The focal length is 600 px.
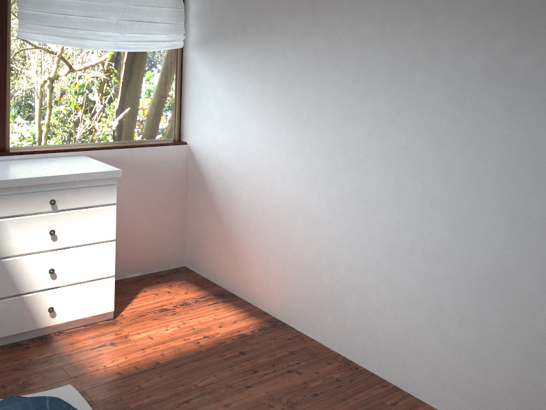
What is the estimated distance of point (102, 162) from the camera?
3980 millimetres

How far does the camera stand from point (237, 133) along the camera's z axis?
3874 mm

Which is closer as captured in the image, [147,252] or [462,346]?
[462,346]

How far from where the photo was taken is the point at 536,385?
8.24 ft

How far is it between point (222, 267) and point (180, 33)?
5.44 feet

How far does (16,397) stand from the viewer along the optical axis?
2.29m

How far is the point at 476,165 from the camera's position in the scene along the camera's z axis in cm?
256

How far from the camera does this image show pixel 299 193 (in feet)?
11.4

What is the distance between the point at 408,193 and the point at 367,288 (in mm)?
571

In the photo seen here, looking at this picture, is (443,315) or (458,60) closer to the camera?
(458,60)

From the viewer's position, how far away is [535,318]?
8.10ft

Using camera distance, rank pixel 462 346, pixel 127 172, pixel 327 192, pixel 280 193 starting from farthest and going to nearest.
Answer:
pixel 127 172 > pixel 280 193 > pixel 327 192 > pixel 462 346

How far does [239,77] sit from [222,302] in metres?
1.43

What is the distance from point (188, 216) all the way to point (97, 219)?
1.12m

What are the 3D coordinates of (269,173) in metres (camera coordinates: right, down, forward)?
(-0.02, -0.19, 3.66)

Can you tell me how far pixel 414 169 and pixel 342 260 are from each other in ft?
2.29

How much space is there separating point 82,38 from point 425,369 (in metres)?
2.75

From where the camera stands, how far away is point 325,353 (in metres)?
3.38

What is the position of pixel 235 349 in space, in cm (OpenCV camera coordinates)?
(-20, 75, 336)

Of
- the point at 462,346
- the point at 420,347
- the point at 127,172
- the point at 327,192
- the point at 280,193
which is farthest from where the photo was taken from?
the point at 127,172

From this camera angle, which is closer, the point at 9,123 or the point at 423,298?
the point at 423,298

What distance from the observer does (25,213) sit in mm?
3155

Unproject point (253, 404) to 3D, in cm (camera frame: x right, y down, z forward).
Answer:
(-9, 87, 287)
